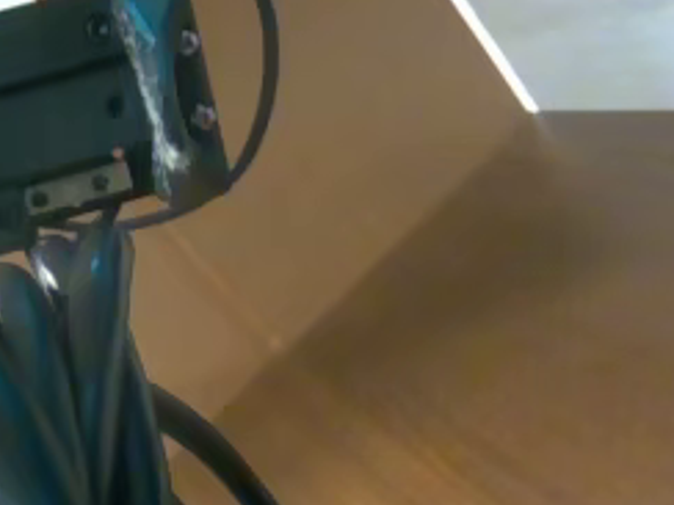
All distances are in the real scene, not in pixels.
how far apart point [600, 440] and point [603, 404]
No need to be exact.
4 cm
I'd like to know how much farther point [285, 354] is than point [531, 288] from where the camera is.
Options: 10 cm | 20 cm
20 cm
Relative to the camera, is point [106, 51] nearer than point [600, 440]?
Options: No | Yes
Yes
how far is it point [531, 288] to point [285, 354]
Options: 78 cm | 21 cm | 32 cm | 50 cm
32 cm
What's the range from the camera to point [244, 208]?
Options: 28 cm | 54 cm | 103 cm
103 cm
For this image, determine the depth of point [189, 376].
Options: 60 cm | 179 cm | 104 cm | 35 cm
104 cm
